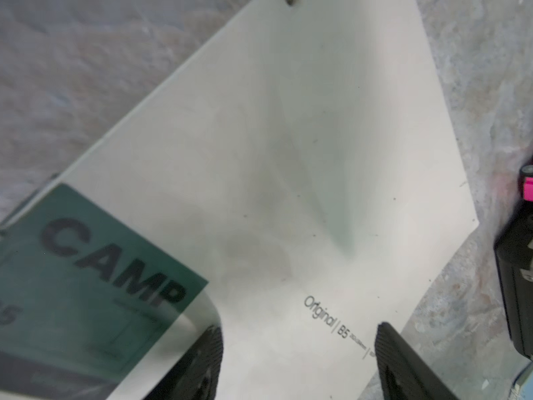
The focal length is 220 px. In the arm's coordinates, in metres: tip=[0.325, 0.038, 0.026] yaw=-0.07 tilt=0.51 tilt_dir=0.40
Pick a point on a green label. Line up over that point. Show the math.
Green label: pixel (85, 293)
Going straight down, the gripper lands at: (280, 302)
Error right in the picture ≈ -0.070 m
Error up in the picture ≈ 0.027 m
Picture right, in the arm's axes = (cos(yaw), sin(yaw)) = (cos(-0.07), sin(-0.07)) = (0.998, -0.070)
Picture up, in the arm's axes = (-sin(yaw), cos(yaw)) = (0.070, 0.998)
Move = error right × picture right + error up × picture up = -0.070 × (0.998, -0.070) + 0.027 × (0.070, 0.998) = (-0.068, 0.032) m
New position = tip + move = (0.325, 0.038) + (-0.068, 0.032) = (0.257, 0.070) m
Length of the move = √((-0.068)² + 0.032²) = 0.075 m
Already lined up (within 0.02 m)? 0.075 ≥ 0.02, so no
